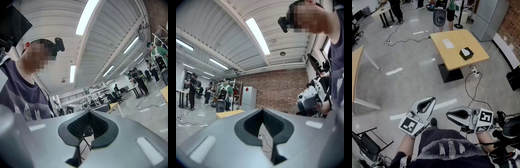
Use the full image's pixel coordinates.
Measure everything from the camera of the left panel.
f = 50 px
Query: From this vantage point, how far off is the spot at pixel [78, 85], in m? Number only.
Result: 4.282
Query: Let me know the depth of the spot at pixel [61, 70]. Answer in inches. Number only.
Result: 85.3
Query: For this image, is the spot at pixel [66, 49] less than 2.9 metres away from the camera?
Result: yes
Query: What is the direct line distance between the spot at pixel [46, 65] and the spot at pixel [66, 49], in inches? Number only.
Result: 39.3
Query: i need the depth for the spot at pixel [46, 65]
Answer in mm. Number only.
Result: 1657
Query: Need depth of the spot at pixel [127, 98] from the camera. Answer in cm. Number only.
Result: 306.3
